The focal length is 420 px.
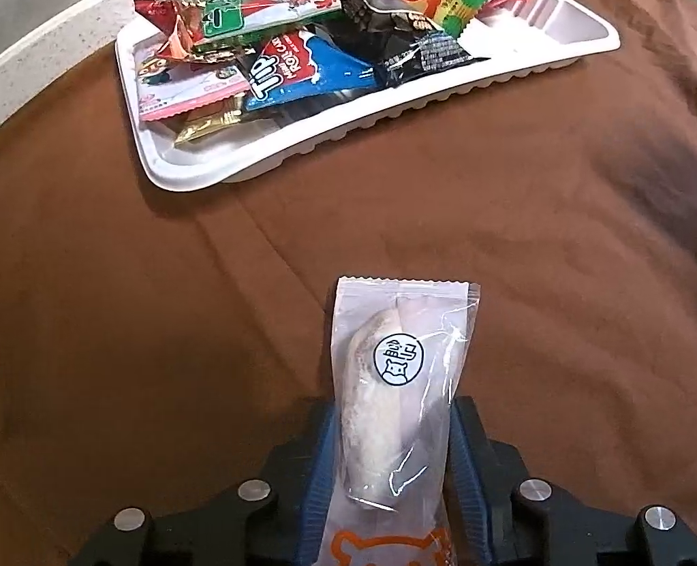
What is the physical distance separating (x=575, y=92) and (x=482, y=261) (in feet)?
0.457

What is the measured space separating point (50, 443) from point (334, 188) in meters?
0.155

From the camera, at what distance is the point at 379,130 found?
18.5 cm

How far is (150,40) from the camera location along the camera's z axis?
19.8 centimetres

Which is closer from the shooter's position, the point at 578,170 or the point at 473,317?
the point at 473,317

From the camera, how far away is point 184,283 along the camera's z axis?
15.4 cm

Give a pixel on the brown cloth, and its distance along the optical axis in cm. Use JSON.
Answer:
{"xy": [66, 310], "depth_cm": 15.0}

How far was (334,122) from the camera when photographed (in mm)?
149

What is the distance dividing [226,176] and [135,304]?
61 mm

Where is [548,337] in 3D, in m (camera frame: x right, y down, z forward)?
(0.072, 0.019, 0.139)

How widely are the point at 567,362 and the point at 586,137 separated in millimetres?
126

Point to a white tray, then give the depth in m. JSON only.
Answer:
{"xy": [543, 52], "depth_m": 0.176}

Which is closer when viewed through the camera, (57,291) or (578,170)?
(57,291)

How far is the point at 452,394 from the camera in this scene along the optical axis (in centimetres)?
11.8

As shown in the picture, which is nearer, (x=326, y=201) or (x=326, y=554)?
(x=326, y=554)

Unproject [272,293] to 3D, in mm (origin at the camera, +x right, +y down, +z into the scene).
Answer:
(-27, 4, 151)

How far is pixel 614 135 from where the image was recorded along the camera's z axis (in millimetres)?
186

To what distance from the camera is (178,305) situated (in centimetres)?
15.0

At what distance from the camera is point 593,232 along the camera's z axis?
15.8 cm
